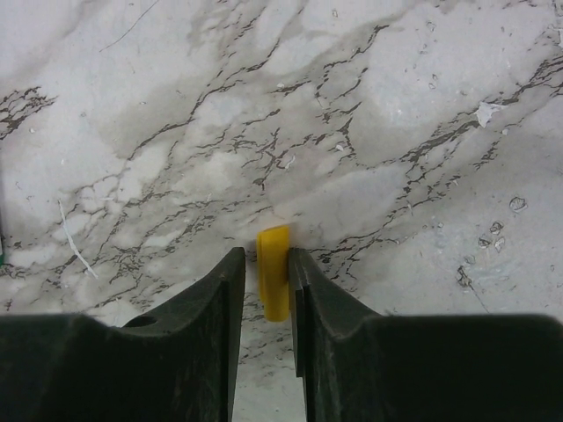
What is the true 3D distance from the surface at (547, 142) to the surface at (77, 38)? Report lengths in centimetres.
Answer: 20.0
Say how far the surface at (389, 310) is from the surface at (153, 142). Report lengths in centimetres.
Answer: 12.8
I want to know how far the surface at (42, 217) is from the surface at (340, 98). Report lengths in centimetres.
Answer: 15.6
distance camera the surface at (257, 224)
Report lengths in centimetres.
Answer: 15.3
Tell me the distance between the camera and the surface at (77, 38). Report lengths in centimetres.
Answer: 15.3
